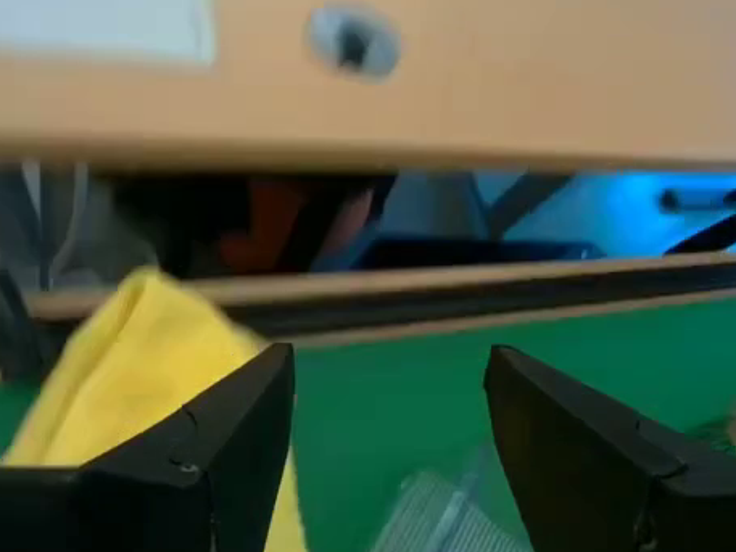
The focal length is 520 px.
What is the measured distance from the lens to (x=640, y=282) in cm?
44.5

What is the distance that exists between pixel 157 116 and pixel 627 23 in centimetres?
51.9

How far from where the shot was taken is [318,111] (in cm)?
36.8

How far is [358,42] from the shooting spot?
41.2 centimetres

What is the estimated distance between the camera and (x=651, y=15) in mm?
612

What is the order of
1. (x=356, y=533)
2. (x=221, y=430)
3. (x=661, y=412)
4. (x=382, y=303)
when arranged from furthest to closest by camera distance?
(x=661, y=412) > (x=382, y=303) > (x=356, y=533) > (x=221, y=430)

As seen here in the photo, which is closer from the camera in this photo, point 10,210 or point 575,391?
point 575,391

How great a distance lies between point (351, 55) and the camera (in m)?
0.403

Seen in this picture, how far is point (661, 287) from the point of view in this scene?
0.453 m

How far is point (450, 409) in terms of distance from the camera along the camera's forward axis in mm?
335

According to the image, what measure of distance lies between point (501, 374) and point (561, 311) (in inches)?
13.00

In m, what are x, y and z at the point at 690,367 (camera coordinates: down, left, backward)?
(0.073, -0.255, -0.433)

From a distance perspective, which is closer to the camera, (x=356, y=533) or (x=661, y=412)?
(x=356, y=533)

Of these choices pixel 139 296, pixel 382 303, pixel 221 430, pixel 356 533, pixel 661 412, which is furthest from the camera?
pixel 661 412

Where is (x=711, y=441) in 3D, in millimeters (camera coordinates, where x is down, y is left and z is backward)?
(125, -257, -409)

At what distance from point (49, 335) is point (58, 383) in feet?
0.109

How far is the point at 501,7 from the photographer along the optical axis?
50.8 cm

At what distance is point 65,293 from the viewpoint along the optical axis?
0.269 metres

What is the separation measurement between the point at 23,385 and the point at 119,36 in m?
0.234

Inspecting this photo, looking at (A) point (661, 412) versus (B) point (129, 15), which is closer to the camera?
(B) point (129, 15)

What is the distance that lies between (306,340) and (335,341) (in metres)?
0.019

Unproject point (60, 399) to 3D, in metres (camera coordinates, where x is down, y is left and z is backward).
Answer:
(0.058, 0.144, -0.232)

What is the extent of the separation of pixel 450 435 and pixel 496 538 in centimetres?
6.3
